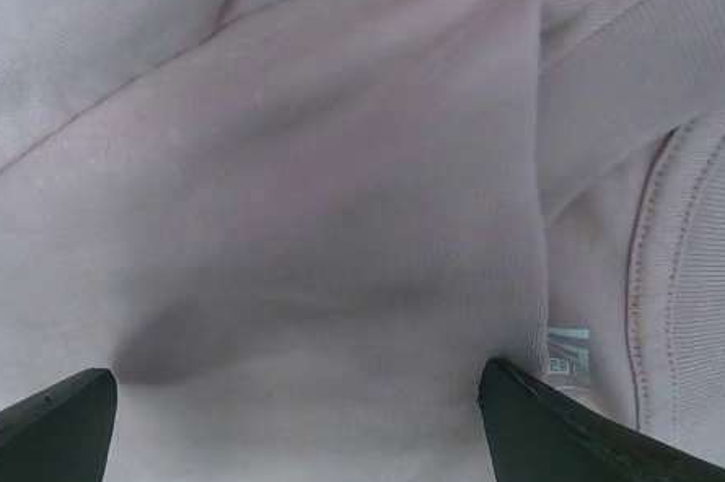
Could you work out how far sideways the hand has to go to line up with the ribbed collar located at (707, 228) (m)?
0.084 to the right
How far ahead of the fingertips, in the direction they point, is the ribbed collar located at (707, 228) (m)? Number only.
0.012
